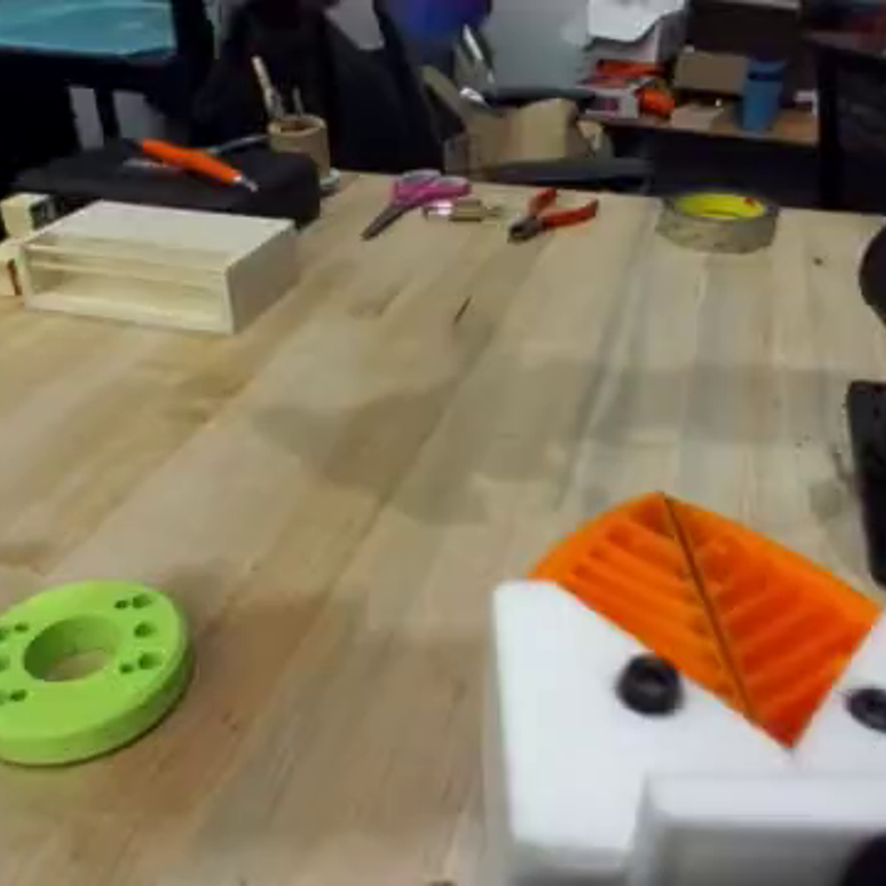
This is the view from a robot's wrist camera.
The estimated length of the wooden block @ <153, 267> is 208 mm.
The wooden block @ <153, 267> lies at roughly 663 mm from the camera.
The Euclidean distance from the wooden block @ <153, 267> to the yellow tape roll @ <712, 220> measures 477 mm.
